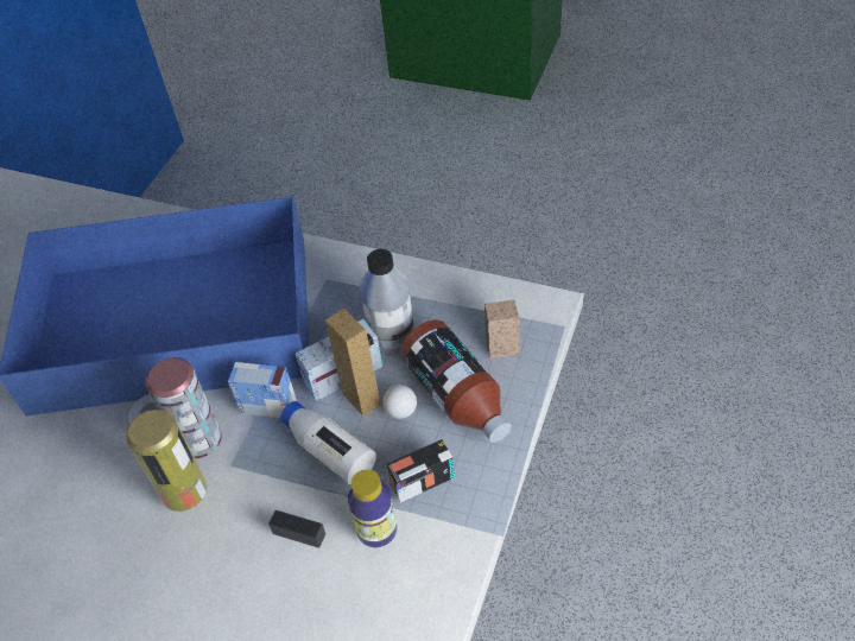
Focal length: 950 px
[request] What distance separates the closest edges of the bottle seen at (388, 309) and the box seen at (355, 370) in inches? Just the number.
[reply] 2
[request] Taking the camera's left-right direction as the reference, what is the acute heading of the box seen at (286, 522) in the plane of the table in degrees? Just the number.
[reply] 19
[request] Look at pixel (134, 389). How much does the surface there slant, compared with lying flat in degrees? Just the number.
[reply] 90
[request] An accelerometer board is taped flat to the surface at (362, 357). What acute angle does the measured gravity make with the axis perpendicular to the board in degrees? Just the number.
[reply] 90
